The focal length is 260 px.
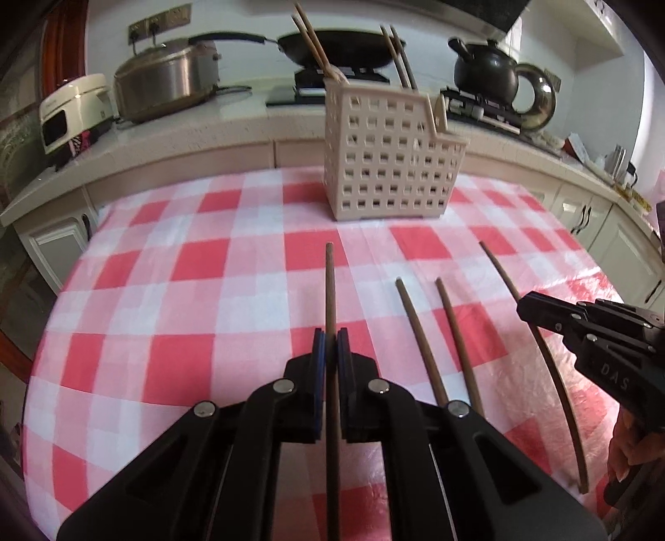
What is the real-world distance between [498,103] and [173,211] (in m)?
0.84

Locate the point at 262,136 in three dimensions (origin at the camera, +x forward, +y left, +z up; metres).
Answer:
(0.312, 0.096, 0.192)

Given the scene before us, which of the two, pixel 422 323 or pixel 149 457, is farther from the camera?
pixel 422 323

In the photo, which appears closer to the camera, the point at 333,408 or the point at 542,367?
the point at 333,408

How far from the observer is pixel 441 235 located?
0.27m

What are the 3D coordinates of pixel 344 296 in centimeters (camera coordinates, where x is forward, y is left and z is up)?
(20.5, -1.0, -1.8)

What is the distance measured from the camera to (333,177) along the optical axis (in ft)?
0.83

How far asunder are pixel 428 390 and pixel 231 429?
0.432 feet

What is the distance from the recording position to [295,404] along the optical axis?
0.07 meters

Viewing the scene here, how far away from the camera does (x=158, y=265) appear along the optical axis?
8.63 inches

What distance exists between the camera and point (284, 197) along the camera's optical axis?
1.026ft

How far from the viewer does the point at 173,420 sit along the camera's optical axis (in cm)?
12.3

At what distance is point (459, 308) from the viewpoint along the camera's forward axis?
20.1 centimetres

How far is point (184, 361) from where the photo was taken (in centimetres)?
15.4

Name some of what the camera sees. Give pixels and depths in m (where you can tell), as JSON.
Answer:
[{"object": "wok", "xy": [341, 46]}, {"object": "steel pot", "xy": [166, 83], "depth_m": 0.354}, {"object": "kitchen counter", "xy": [233, 125], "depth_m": 0.291}, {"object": "black kettle", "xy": [486, 67]}, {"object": "brown chopstick", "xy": [331, 287]}, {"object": "beige perforated utensil basket", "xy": [391, 167], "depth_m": 0.237}]

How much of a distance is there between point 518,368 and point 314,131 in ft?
1.20

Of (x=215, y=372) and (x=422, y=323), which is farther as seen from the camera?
(x=422, y=323)

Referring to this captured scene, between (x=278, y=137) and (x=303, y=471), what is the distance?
37.1 cm
